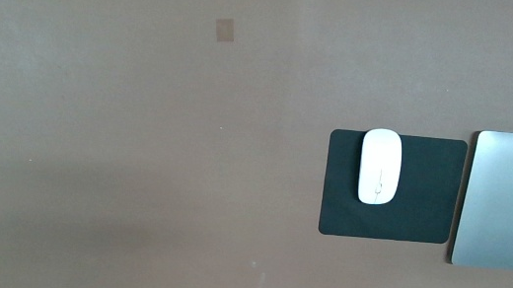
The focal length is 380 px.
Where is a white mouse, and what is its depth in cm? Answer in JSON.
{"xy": [381, 155], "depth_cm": 55.1}
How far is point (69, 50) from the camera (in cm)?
54.2
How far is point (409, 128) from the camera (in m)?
0.564
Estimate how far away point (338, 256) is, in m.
0.610
